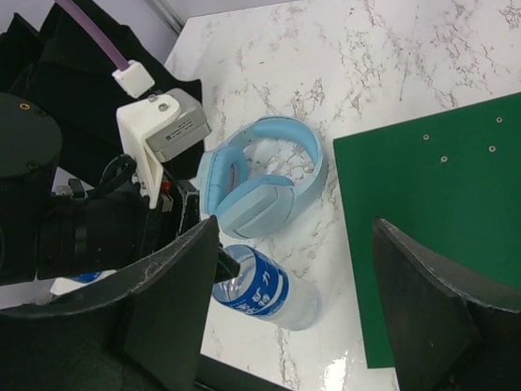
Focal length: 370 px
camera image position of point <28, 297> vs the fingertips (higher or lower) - lower
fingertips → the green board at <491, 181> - 0.343 meters
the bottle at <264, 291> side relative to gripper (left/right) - left
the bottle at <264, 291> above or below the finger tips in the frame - below
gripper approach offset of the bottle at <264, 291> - 0.071 meters
